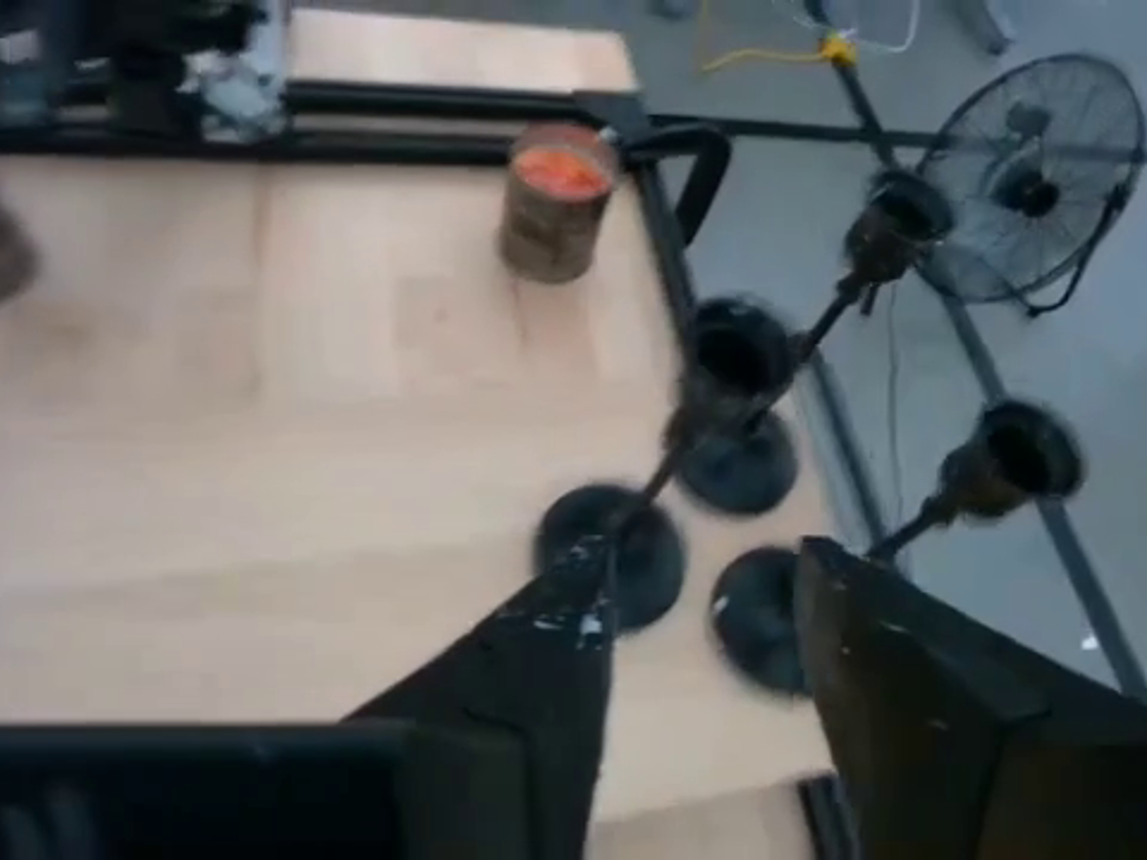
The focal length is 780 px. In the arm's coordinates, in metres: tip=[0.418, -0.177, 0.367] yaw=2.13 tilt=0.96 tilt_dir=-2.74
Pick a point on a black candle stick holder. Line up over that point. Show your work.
Black candle stick holder: at (1016, 464)
Spot straight below the gripper: (521, 804)
Gap right in the picture ~ 0.112 m
Gap up in the picture ~ 0.066 m
Picture right, in the arm's axes = (cos(yaw), sin(yaw)) = (cos(2.13), sin(2.13)) = (-0.531, 0.848)
Picture up, in the arm's axes = (-sin(yaw), cos(yaw)) = (-0.848, -0.531)
Move = gap right * picture right + gap up * picture up = 0.112 * (-0.531, 0.848) + 0.066 * (-0.848, -0.531) = (-0.115, 0.060) m
New position = tip + move = (0.418, -0.177) + (-0.115, 0.060) = (0.303, -0.117) m
Length of the move = sqrt((-0.115)**2 + 0.060**2) = 0.130 m
Lined up before the move (within 0.02 m)? 0.130 >= 0.02, so no
